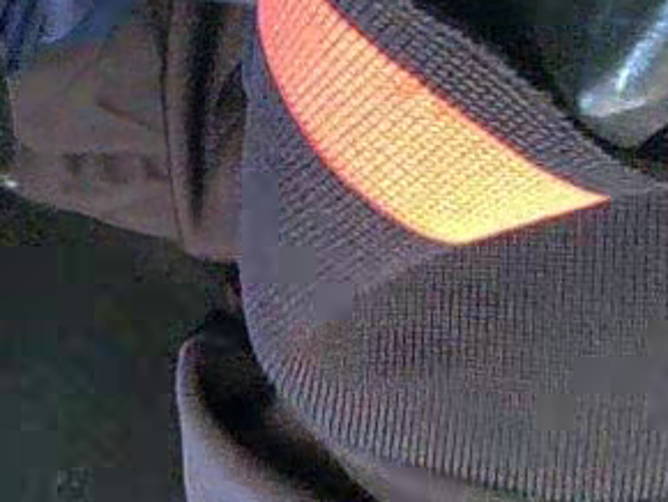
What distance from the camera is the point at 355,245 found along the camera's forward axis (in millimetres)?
99

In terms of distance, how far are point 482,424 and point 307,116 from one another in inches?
1.65

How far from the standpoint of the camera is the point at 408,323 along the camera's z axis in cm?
10.6

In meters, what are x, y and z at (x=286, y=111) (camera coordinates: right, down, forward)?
(-0.005, -0.014, 0.092)

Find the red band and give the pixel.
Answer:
(390,97)

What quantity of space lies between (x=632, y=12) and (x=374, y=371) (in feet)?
0.17

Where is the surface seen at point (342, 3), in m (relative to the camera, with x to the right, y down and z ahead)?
(0.001, -0.021, 0.078)

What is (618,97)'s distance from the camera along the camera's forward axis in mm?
76

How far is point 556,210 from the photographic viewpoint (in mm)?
86

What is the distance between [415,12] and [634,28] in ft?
0.05

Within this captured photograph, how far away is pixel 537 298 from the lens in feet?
0.33

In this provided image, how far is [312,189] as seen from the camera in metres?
0.10

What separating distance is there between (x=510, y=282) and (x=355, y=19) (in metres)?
0.04

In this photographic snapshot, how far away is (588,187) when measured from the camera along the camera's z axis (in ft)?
0.28

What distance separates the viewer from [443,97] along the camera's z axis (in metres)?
0.08
